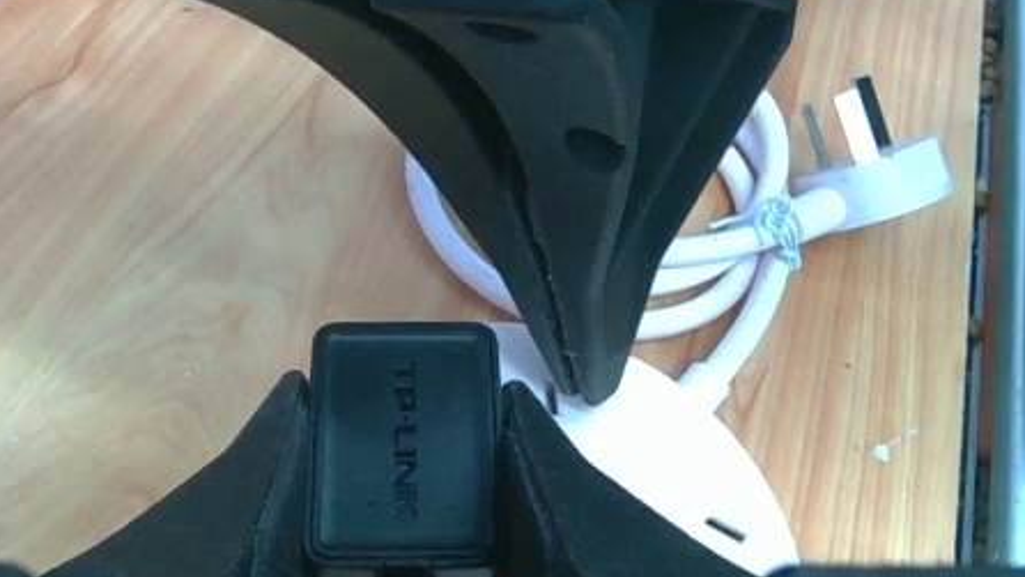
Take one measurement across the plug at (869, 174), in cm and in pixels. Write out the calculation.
Physical size ≈ 3.8 cm
Edge pixels: (837, 97), (889, 220)
Size in pixels = √((889 - 837)² + (220 - 97)²) = 134 px
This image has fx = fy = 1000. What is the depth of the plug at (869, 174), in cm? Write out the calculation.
Depth = focal length · physical size / size in pixels = 1000 · 3.8 / 134 = 28.4 cm
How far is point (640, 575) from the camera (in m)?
0.078
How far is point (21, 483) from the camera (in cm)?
19.8
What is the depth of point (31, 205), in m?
0.240
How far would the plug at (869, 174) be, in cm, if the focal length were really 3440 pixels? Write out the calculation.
Depth = focal length · physical size / size in pixels = 3440 · 3.8 / 134 = 97.6 cm
